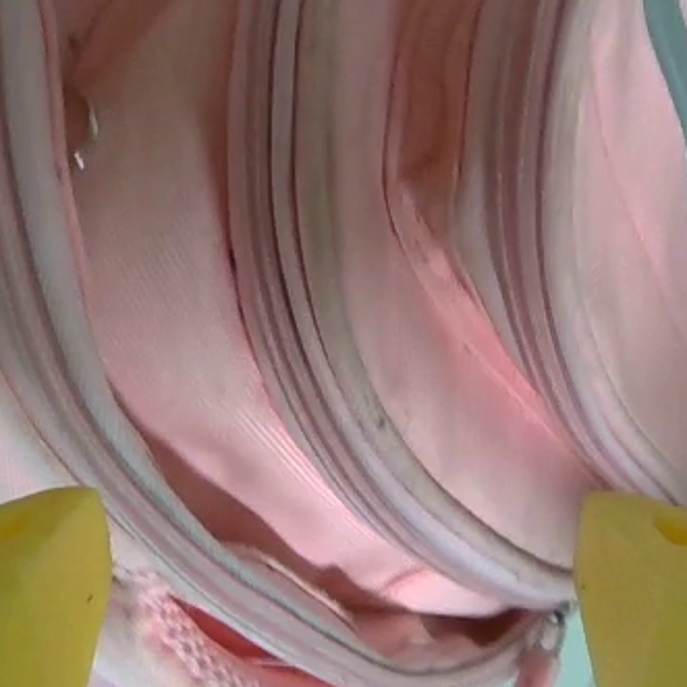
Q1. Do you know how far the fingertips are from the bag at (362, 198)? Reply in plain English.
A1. Estimated at 4.3 centimetres.

